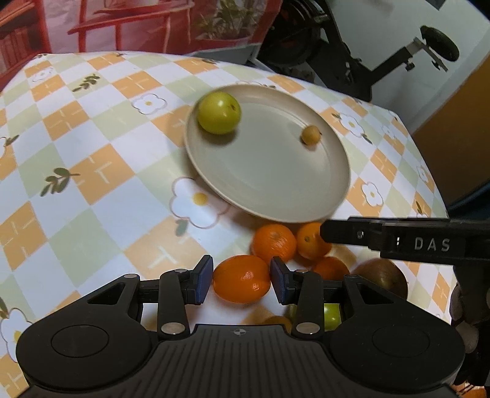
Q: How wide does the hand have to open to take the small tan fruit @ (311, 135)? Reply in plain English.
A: Close to 25 millimeters.
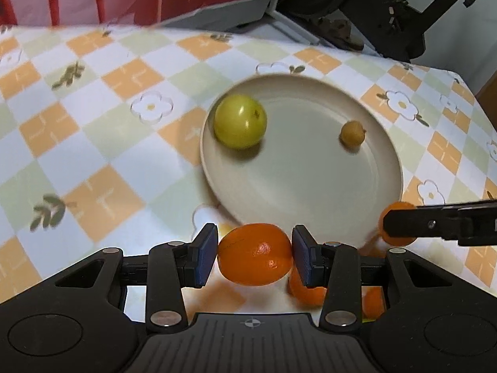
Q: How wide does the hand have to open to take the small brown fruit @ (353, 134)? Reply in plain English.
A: Close to 26 millimeters.
